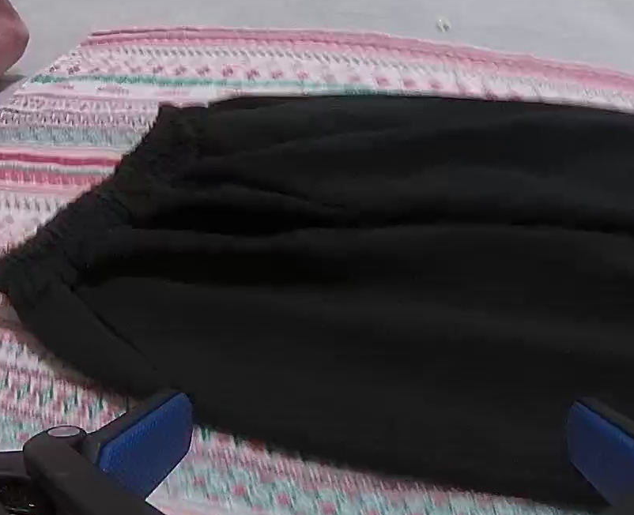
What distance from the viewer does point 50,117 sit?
20.08 inches

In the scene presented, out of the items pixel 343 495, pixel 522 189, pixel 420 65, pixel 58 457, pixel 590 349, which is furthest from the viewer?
pixel 420 65

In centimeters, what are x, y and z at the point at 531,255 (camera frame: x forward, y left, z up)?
(31.6, -11.9, 0.2)

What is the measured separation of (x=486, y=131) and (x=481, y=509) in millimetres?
278

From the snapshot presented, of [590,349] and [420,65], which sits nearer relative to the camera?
[590,349]

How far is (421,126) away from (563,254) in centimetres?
14.6

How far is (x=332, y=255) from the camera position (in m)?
0.31

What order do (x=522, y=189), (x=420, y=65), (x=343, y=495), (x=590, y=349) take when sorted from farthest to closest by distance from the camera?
(x=420, y=65)
(x=522, y=189)
(x=590, y=349)
(x=343, y=495)

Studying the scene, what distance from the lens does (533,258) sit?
31.5cm

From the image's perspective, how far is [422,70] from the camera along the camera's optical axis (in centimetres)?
56.4

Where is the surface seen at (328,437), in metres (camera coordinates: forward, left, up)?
(0.234, -0.004, -0.073)

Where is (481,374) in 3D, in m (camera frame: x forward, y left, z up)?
(0.260, -0.074, -0.053)

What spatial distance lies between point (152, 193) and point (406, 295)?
16.2cm

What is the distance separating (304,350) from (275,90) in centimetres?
32.7

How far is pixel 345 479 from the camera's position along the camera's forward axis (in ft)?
0.74

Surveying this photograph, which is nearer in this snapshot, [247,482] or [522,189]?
[247,482]

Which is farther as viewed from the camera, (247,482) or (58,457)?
(247,482)

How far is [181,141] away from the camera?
394 mm

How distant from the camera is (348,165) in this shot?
1.232 feet

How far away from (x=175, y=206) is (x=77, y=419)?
137 mm

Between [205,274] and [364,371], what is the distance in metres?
0.10

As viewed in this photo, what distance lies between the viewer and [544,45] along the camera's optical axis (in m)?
0.64

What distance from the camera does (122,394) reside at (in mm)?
261
